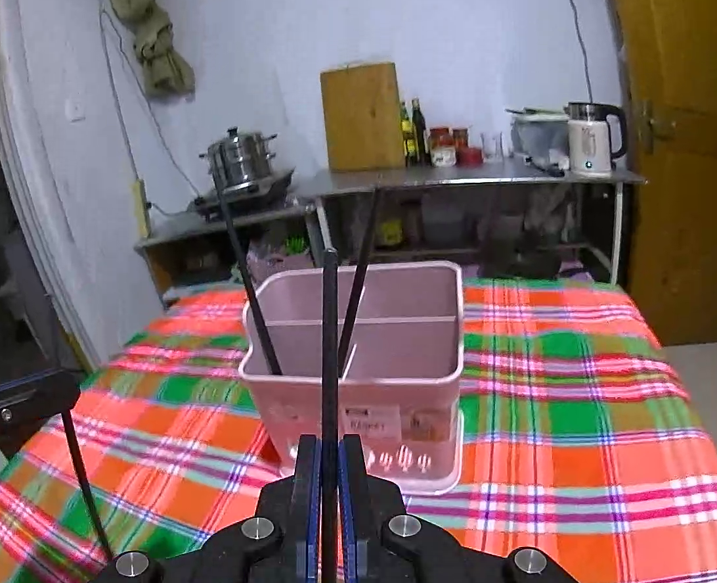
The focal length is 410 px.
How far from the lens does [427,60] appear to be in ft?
4.683

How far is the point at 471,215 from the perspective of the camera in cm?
156.3

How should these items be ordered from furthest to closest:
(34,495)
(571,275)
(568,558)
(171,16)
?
(171,16) → (571,275) → (34,495) → (568,558)

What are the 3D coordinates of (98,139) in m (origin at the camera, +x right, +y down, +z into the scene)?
(-0.936, -0.605, 1.202)

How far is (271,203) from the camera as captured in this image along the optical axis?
138.7cm

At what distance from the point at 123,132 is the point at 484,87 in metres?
1.429

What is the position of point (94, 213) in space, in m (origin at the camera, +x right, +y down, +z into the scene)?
(-0.926, -0.310, 1.208)

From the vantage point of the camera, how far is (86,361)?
4.358 ft

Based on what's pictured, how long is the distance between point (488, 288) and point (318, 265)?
890 millimetres

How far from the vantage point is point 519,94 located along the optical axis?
55.70 inches

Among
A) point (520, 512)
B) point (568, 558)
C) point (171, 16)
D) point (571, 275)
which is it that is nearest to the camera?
point (568, 558)

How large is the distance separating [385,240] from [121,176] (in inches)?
42.55

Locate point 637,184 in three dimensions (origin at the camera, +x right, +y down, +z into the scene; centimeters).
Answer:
(98.5, -41.0, 114.3)

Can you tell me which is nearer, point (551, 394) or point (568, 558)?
point (568, 558)

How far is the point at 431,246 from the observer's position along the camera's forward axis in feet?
5.314

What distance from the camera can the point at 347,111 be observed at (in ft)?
5.040

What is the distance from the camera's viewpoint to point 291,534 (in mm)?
70

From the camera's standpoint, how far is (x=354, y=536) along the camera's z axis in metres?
0.069

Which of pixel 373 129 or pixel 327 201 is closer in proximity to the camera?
pixel 327 201

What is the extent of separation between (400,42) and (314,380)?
1597 millimetres

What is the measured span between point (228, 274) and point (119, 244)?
44.7 cm

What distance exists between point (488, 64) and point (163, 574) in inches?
68.80

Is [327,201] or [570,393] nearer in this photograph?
[570,393]
